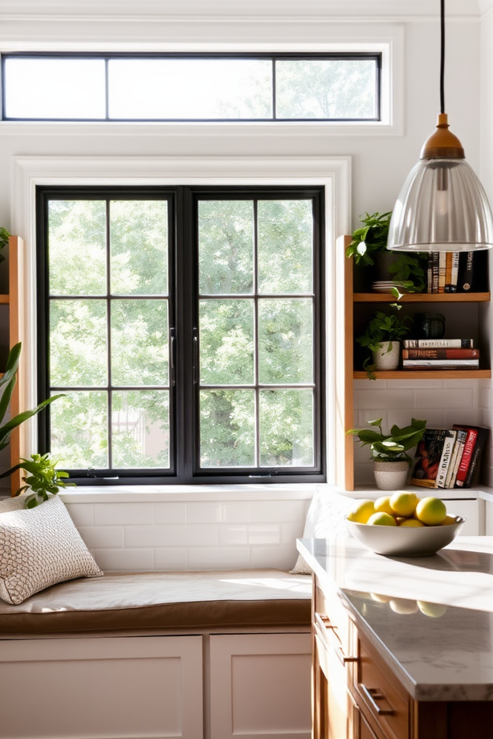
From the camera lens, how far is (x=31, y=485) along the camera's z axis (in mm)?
4244

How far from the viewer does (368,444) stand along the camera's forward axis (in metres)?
4.59

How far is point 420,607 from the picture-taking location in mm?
2167

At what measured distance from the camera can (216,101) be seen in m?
4.61

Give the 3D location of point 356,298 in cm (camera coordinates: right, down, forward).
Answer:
(47, -30, 438)

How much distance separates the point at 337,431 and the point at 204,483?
2.11ft

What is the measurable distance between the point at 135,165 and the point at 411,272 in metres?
1.29

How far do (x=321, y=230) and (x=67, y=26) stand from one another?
143 centimetres

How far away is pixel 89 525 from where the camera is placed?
4363mm

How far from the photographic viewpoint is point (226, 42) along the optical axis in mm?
4563

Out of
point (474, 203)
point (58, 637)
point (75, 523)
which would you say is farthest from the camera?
point (75, 523)

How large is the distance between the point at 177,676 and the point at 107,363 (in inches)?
59.3

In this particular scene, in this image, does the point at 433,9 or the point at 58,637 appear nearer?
the point at 58,637

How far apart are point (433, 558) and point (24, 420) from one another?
6.90 feet

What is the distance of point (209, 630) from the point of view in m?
3.73

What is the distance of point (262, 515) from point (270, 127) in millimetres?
1710

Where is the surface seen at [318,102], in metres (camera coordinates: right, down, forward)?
(0.32, -1.21, 4.66)

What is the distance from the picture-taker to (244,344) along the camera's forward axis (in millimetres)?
4673

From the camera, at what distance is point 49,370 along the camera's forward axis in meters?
4.61

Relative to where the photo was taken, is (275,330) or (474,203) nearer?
(474,203)

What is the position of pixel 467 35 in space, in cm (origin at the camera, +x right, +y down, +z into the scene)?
(98, -149, 462)

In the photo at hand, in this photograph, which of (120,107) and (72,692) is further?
(120,107)

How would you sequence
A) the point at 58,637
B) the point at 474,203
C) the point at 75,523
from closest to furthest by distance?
the point at 474,203, the point at 58,637, the point at 75,523
